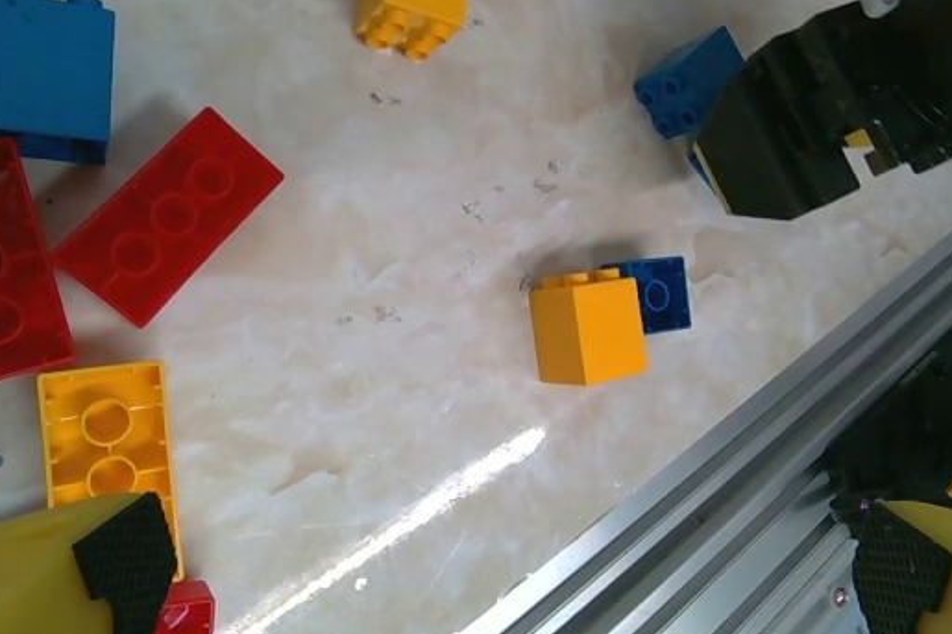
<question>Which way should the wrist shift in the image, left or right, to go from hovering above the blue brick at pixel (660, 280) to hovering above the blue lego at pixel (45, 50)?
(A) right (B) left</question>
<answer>B</answer>
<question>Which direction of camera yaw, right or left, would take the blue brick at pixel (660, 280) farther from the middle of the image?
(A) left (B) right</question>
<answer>A</answer>
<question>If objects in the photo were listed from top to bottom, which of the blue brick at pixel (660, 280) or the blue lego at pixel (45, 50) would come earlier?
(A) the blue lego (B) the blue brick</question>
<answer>A</answer>
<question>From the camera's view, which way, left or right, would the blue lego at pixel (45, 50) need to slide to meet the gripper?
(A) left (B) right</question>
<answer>B</answer>
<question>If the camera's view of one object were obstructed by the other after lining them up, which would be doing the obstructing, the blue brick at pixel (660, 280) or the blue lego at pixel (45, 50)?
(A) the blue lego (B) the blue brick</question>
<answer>A</answer>
